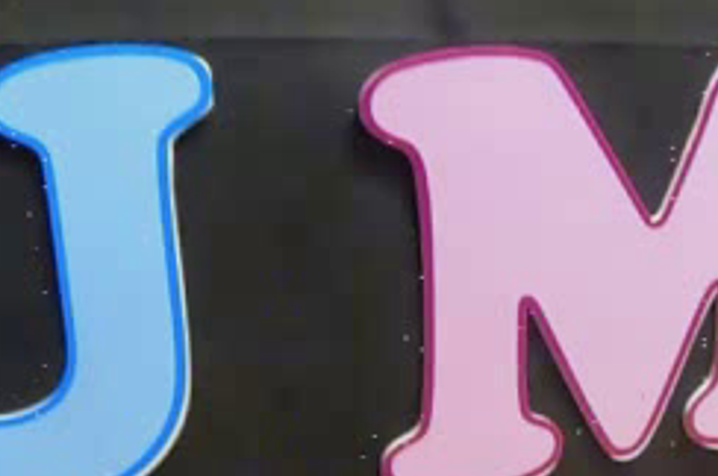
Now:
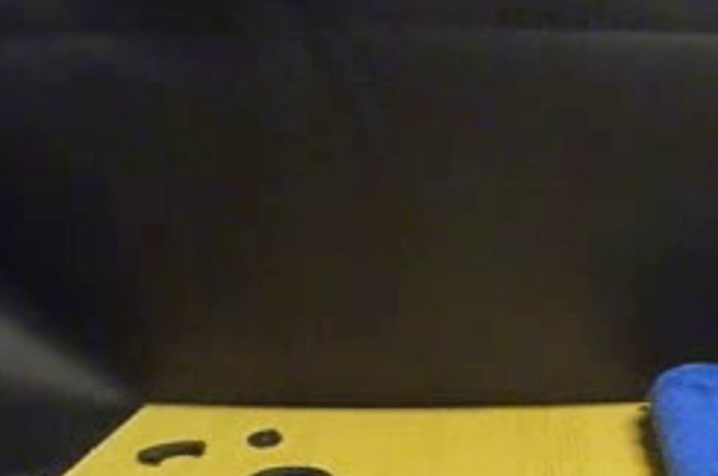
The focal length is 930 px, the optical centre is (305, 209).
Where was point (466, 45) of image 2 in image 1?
out of view
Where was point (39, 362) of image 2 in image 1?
out of view
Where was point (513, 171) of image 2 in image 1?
out of view
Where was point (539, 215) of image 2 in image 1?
out of view
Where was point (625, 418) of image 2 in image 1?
out of view
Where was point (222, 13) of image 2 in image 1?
out of view
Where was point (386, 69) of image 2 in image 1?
out of view
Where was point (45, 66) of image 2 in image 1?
out of view
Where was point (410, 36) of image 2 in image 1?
out of view
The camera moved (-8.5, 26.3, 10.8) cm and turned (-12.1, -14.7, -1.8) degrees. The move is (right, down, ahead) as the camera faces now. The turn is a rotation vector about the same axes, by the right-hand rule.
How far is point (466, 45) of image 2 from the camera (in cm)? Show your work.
Same point in image 1: out of view, so can't triangulate
Estimated depth: about 50.4 cm
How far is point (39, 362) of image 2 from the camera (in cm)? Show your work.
Same point in image 1: out of view, so can't triangulate
Estimated depth: about 65.0 cm
